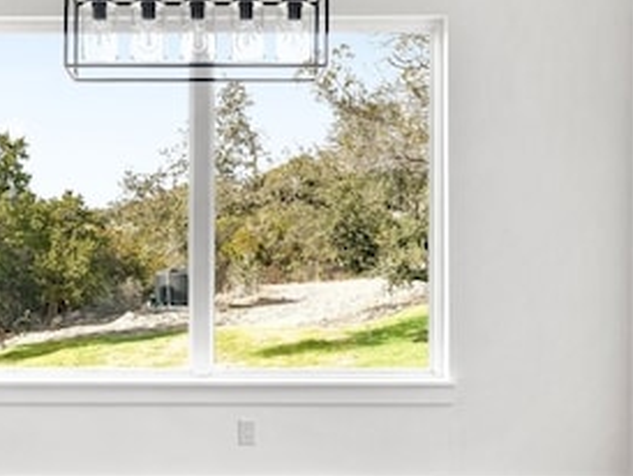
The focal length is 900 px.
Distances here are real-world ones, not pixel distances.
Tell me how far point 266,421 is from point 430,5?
194 cm

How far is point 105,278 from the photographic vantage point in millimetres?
4002

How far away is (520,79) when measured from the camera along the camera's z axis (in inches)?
159

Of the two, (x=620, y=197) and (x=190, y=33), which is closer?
(x=190, y=33)

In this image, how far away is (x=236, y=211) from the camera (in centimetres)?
407

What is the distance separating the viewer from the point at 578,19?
4.07 m

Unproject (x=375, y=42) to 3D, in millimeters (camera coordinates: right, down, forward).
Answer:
(253, -873, 4121)

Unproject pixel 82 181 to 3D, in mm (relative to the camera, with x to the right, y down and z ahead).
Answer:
(-1058, -255, 3982)

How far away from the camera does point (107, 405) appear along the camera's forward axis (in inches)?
152

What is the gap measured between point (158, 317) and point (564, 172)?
1.89 m

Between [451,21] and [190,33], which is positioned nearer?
[190,33]

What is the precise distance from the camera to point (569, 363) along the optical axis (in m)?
4.08

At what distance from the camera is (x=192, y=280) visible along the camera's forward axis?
4.03m

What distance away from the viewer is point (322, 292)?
4.11 metres

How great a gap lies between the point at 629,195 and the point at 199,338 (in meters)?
1.97

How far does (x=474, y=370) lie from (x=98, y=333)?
167cm

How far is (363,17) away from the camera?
3.98 m

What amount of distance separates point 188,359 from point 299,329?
52 centimetres

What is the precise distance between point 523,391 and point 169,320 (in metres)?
1.58

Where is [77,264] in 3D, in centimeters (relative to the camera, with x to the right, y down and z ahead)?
(-108, 12, 398)
